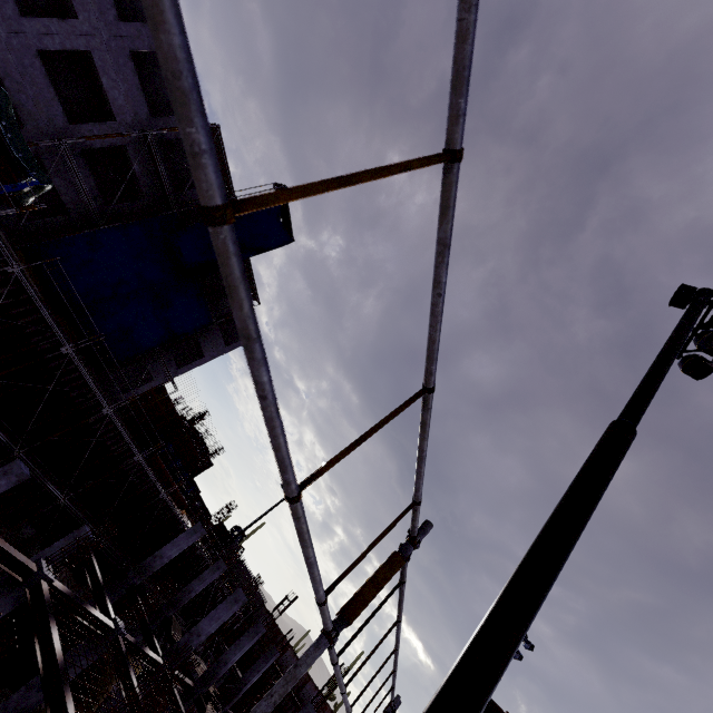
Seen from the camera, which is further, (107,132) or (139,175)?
(139,175)

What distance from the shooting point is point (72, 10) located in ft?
59.2

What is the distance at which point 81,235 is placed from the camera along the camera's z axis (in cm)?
1883

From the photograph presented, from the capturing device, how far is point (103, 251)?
64.8ft

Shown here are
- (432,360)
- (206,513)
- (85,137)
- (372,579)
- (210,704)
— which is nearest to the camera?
(432,360)

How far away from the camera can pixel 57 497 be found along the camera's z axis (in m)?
20.6

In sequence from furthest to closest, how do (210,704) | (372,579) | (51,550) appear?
1. (210,704)
2. (51,550)
3. (372,579)

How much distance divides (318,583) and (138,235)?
24.4 m

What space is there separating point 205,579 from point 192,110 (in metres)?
29.6

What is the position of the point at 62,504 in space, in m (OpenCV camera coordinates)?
(-15.81, 7.95, 19.20)

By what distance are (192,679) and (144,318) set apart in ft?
69.5

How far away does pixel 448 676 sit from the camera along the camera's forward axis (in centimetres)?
306

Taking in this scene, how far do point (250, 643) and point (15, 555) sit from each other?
1645 centimetres

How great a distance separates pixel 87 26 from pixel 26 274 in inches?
498

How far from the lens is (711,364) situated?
784 centimetres

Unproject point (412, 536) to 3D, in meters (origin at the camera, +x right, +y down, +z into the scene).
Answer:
(0.25, 0.81, 1.60)

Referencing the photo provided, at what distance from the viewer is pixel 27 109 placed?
1684 cm

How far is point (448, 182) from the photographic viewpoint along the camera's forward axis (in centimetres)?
73

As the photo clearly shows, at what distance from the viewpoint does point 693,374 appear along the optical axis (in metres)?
8.10

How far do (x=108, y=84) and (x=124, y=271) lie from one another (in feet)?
30.9

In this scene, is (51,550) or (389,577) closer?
(389,577)

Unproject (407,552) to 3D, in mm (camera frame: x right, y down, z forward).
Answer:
(229, 885, 1613)

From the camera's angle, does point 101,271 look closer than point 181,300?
Yes
